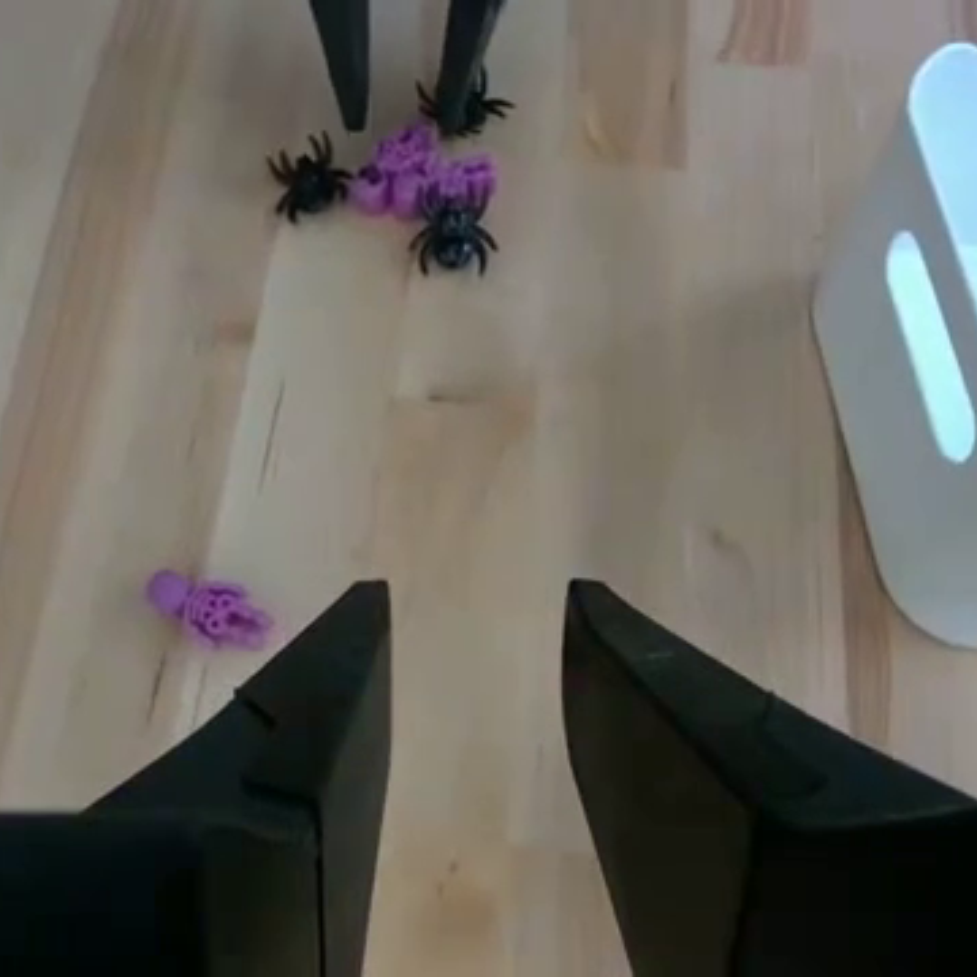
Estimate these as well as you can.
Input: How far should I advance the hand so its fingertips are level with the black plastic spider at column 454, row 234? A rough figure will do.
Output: 20 cm
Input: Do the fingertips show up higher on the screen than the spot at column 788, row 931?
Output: yes
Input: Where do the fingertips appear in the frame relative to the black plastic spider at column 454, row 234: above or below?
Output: below
